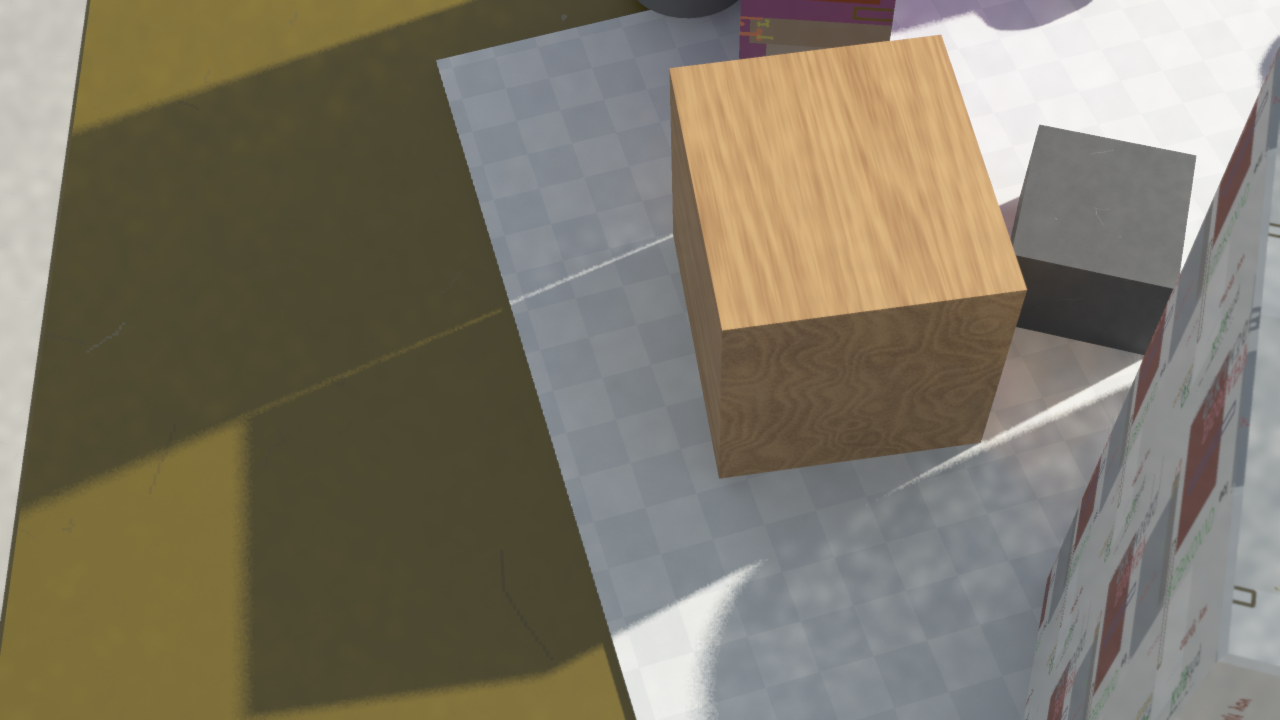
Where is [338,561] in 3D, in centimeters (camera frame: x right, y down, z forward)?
(-7.0, 4.7, 36.7)

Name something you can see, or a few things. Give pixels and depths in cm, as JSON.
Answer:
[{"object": "block", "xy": [838, 255], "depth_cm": 33.0}]

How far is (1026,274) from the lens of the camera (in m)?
0.38

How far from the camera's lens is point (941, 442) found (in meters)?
0.37

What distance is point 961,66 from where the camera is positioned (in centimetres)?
44.3

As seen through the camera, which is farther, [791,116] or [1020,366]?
[1020,366]

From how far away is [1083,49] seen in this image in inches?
17.51

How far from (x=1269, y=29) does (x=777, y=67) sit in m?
0.17

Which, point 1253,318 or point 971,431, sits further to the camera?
point 971,431

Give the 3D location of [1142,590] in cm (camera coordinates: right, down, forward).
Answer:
(7.1, 3.3, 22.4)

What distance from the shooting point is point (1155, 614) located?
0.21 m

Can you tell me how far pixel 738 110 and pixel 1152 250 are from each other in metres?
0.10

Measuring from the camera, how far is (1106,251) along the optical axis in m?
0.37

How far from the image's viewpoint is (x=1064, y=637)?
0.986 ft

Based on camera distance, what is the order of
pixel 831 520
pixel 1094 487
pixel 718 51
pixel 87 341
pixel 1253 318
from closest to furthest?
pixel 1253 318 < pixel 1094 487 < pixel 831 520 < pixel 87 341 < pixel 718 51

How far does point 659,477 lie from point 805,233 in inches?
2.95

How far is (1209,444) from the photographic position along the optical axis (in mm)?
199

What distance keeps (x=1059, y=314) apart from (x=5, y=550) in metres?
1.25
